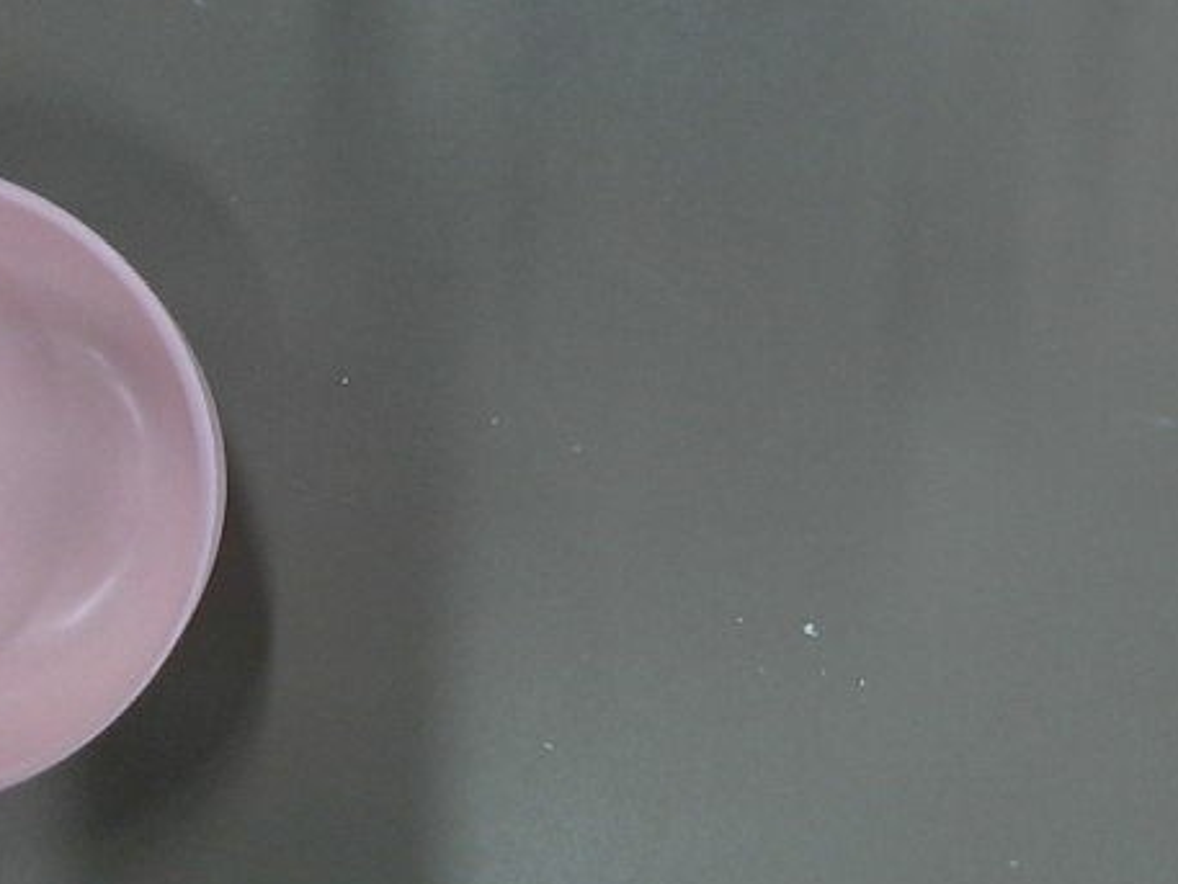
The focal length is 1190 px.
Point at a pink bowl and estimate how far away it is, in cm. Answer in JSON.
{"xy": [27, 423], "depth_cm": 30.1}
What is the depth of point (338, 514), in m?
0.306
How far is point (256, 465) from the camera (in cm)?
30.6
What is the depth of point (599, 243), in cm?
30.7
